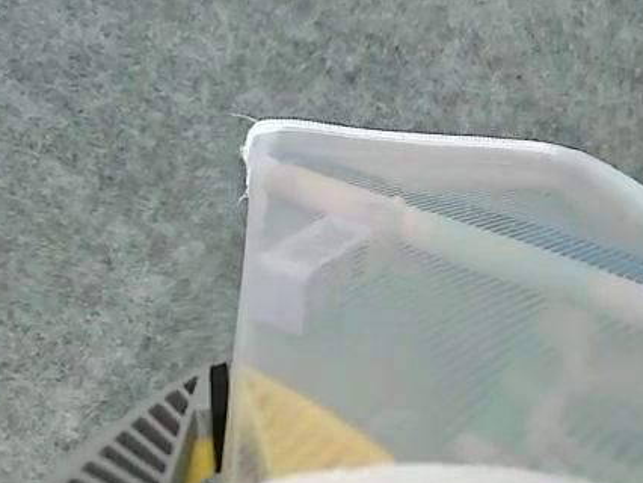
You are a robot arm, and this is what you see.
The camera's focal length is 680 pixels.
How far is the spot at <612, 172> from where the picture was taken?
0.255 m
Estimate the extra distance from the camera to the spot at <596, 20> compared with the spot at <379, 207>.
0.094 m
Depth reading at the spot at <310, 276>?
0.189 m
how much further back is the spot at <476, 77> compared to the spot at <126, 471>
0.207 m
depth from camera for the spot at <101, 455>
0.075 m
Please give distance of the spot at <310, 276> from the spot at <379, 207>.
0.028 m
